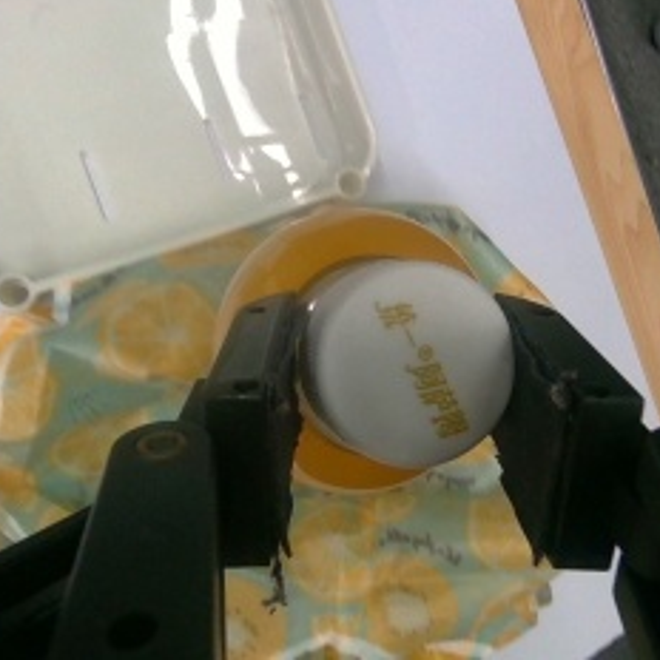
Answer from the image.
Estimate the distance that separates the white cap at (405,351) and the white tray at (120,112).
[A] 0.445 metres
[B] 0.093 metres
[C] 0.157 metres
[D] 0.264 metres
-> D
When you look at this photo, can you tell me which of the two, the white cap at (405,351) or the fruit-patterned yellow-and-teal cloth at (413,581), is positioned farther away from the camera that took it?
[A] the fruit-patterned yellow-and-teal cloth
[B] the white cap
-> A
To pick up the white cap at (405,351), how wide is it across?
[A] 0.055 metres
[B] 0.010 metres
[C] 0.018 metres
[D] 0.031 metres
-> D
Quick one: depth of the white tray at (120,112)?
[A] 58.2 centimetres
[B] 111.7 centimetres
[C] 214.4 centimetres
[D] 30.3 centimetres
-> D
